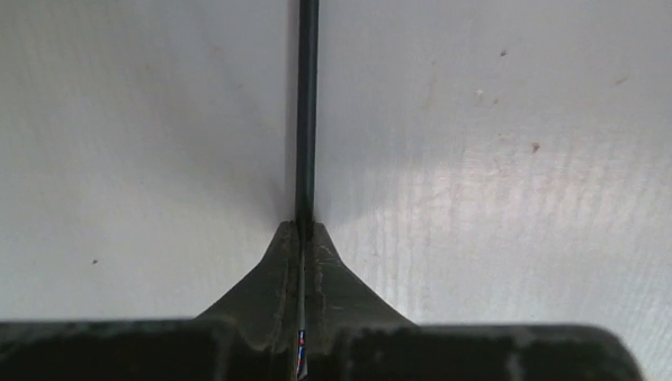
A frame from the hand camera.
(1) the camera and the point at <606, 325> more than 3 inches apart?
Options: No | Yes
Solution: Yes
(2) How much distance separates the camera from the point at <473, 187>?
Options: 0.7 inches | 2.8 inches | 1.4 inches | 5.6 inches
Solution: 5.6 inches
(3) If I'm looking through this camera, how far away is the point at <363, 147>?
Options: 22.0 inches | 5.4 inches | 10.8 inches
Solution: 5.4 inches
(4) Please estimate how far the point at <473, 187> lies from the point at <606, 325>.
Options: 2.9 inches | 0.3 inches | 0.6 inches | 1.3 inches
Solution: 2.9 inches
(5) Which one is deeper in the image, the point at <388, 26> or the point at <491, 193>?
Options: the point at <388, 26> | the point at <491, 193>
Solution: the point at <491, 193>
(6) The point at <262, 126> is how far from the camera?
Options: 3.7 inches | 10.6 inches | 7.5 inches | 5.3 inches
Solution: 5.3 inches
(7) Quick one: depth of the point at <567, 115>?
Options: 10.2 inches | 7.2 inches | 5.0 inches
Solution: 5.0 inches
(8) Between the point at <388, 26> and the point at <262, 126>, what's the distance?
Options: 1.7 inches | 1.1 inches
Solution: 1.7 inches
